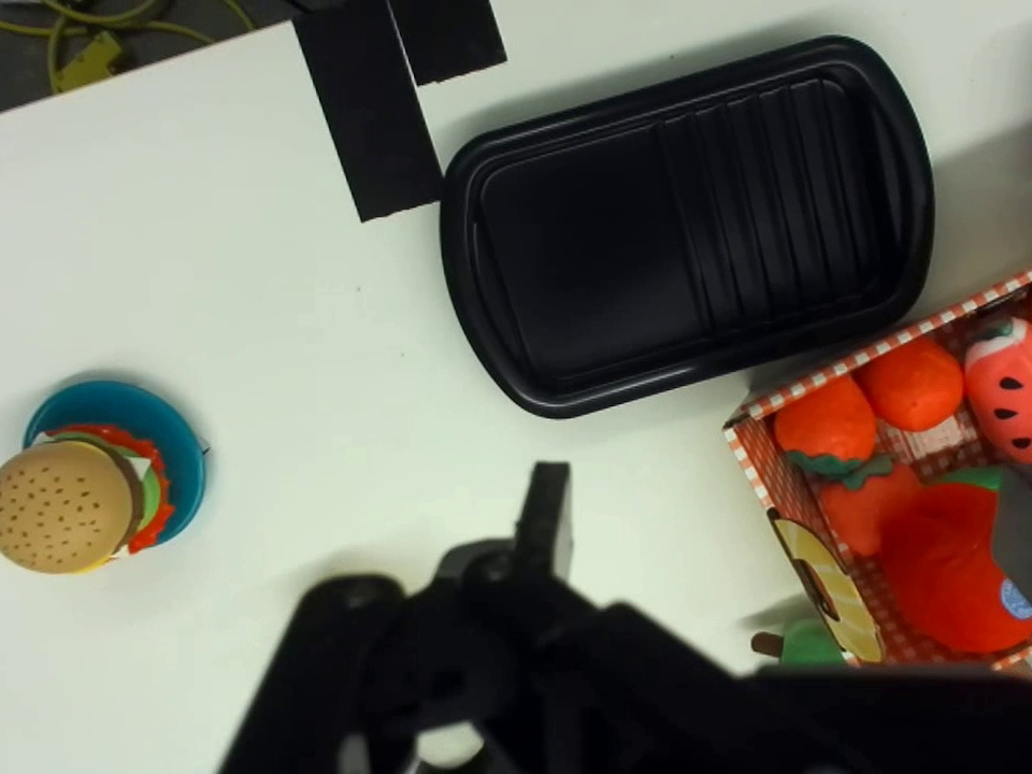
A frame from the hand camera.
(1) To reach the black tray seen at 689,221 from the image centre, should the gripper move away from or towards the image's left edge?
A) away from
B) towards
Solution: A)
(2) To find the black tray seen at 689,221 in a copy of this photo flipped top-to-bottom, should you look on the right or left?
A) left
B) right
Solution: B)
